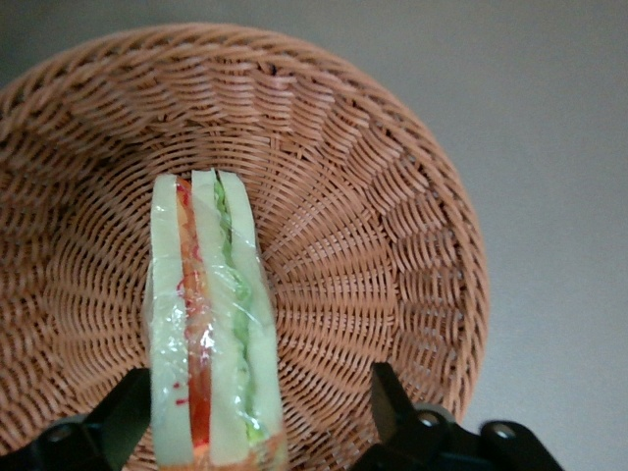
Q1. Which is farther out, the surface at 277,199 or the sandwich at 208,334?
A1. the surface at 277,199

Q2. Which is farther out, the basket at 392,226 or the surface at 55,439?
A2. the basket at 392,226

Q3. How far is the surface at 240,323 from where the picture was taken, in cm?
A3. 15.1 centimeters

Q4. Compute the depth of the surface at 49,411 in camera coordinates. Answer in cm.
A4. 21.8 centimeters

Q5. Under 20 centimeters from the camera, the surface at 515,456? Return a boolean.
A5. true

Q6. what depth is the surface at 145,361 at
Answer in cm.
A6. 22.9 centimeters

